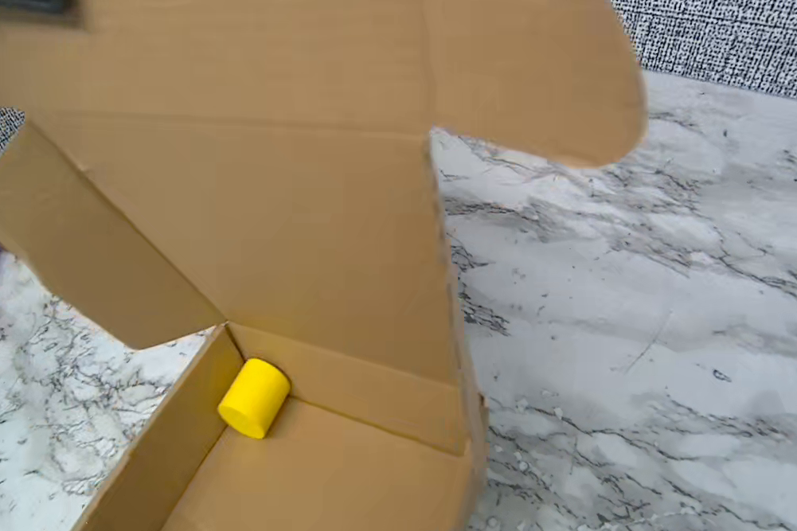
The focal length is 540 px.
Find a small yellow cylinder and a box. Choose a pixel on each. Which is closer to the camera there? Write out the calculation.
Small yellow cylinder: at (254, 397), depth ≈ 28.6 cm
Box: at (212, 185), depth ≈ 17.2 cm
Compare the depths: 17.2 < 28.6
Closer to the camera: box
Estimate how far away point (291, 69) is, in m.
0.12
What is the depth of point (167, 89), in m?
0.14
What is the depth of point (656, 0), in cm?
49.7
